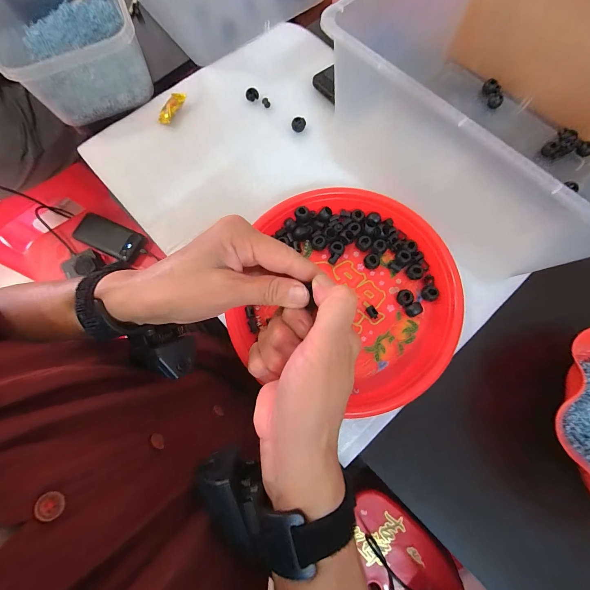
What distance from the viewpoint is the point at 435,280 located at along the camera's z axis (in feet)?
1.030

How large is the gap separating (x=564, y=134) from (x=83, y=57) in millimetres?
597

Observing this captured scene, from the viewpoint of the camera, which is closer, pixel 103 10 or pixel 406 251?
pixel 406 251

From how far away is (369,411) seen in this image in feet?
0.880

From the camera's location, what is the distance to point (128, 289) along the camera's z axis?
0.189 m

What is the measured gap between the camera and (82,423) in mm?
176

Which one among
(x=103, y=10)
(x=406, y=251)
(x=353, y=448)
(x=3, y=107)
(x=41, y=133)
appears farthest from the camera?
(x=41, y=133)

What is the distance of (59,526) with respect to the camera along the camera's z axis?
0.463ft

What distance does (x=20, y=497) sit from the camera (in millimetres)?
137

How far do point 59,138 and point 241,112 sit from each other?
55.5cm

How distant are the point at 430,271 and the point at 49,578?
1.168 feet

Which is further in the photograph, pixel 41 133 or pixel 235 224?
pixel 41 133

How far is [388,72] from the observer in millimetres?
222

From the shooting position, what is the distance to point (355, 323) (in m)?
0.313

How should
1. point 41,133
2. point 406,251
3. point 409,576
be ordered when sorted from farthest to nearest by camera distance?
point 41,133, point 409,576, point 406,251

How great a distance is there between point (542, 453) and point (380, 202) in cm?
32.7

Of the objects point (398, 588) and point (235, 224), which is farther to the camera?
point (398, 588)

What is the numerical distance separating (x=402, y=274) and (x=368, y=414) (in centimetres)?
15.6

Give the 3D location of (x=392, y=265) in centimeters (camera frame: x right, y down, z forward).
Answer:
(10.8, -3.2, 31.8)

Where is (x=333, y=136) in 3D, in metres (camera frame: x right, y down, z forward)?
(0.051, -0.211, 0.380)

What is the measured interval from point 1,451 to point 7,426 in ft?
0.039

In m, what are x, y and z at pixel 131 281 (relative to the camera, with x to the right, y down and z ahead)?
(-0.109, -0.009, 0.191)

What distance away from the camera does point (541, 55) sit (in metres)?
0.387
